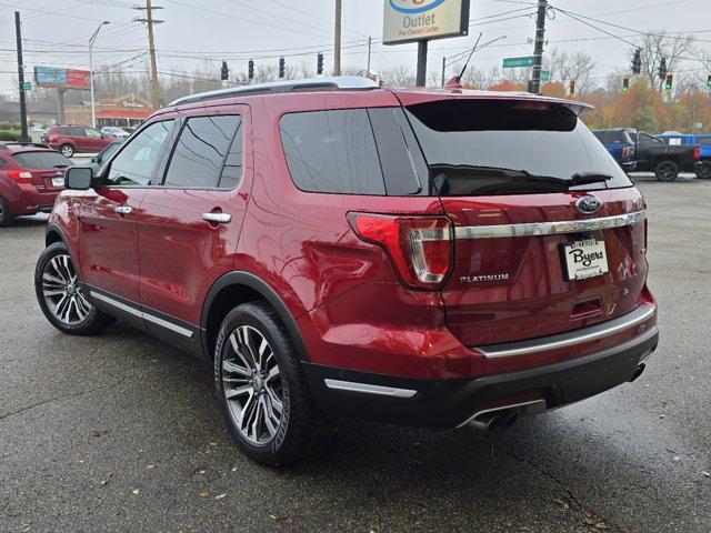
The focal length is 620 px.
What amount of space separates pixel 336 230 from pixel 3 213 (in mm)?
11094

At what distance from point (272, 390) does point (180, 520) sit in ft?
2.29

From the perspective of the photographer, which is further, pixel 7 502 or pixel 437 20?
pixel 437 20

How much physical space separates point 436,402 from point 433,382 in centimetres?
9

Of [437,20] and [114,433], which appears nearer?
[114,433]

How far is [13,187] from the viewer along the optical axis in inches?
447

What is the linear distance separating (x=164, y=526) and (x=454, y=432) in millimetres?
1623

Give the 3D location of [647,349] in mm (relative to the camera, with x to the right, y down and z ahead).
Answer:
(1402, 398, 2979)

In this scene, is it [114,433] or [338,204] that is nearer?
[338,204]

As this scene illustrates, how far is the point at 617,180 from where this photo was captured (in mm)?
3014

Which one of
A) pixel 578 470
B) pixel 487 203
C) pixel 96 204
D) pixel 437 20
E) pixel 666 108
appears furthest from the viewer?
pixel 666 108

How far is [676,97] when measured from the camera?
72500mm

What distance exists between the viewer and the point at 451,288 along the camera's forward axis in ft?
7.83

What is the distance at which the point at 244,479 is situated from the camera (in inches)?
116

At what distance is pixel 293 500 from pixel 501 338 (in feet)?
3.89

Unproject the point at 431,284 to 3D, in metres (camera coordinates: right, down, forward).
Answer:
(0.29, 0.07, 2.38)

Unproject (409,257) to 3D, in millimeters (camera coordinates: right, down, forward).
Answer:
(208, -36, 2387)

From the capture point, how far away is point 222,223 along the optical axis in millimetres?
3170

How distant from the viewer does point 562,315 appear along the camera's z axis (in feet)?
8.57

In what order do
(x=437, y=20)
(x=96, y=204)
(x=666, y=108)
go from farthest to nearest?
1. (x=666, y=108)
2. (x=437, y=20)
3. (x=96, y=204)

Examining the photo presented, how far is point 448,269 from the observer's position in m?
2.38

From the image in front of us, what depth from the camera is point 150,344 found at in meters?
4.88

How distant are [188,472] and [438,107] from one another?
206cm
